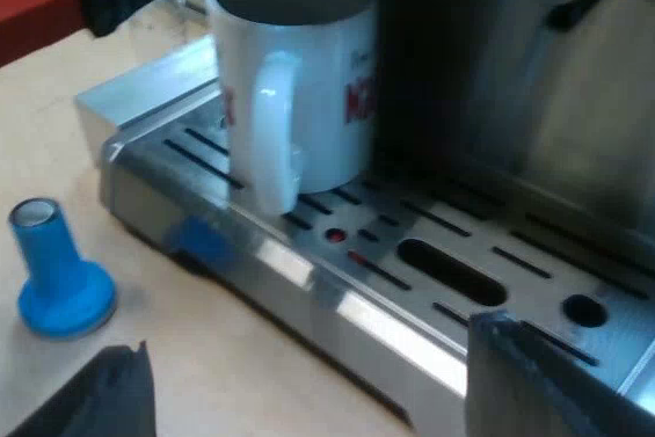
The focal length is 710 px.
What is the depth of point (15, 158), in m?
0.50
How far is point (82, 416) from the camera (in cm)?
8.8
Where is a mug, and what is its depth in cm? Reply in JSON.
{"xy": [311, 141], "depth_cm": 34.4}
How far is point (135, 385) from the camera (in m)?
0.11
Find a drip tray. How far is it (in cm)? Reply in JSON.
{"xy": [380, 266], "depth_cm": 32.6}
